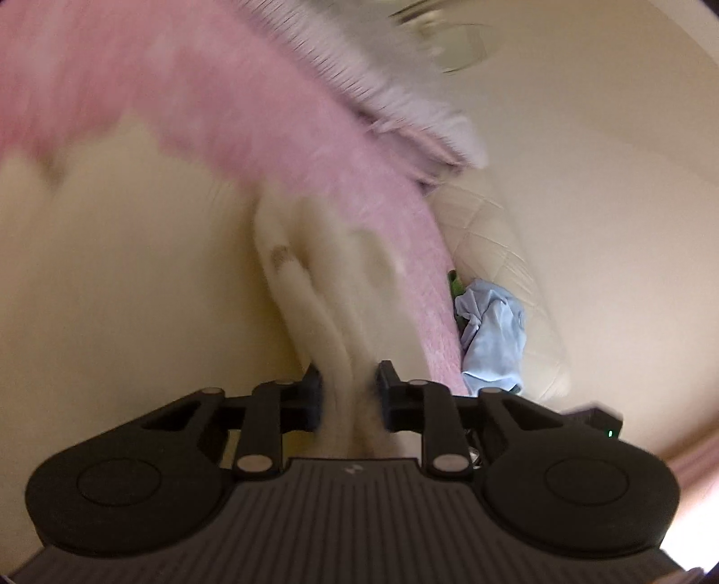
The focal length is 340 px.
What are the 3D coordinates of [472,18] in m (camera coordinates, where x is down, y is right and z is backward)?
(-1.644, 0.729, -1.464)

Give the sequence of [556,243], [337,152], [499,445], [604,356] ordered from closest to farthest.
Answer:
[499,445] → [337,152] → [604,356] → [556,243]

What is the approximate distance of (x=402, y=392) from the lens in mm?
105

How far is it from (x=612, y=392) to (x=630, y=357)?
158mm

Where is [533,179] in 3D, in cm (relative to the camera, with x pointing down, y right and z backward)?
(-46.1, 77.9, -124.4)

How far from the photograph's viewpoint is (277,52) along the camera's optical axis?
0.51 metres

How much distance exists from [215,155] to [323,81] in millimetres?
513

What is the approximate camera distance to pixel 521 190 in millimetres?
1264

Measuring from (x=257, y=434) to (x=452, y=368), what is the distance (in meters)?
0.61

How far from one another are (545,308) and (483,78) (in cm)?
120.8

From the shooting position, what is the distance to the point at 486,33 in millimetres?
1411

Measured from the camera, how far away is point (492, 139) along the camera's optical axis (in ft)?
4.41

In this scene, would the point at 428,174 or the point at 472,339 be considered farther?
the point at 428,174

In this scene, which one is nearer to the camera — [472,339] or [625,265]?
[472,339]

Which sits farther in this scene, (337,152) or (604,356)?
(604,356)

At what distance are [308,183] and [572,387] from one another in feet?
4.00

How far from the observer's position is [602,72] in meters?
1.08

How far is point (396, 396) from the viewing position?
105mm

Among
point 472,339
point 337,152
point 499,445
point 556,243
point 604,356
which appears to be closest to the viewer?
point 499,445

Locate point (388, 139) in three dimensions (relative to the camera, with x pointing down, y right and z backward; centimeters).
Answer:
(-42.9, 10.3, -91.3)

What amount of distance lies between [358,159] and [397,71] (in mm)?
313

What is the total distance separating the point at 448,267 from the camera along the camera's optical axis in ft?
3.31

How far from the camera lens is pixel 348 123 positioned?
72.8 cm
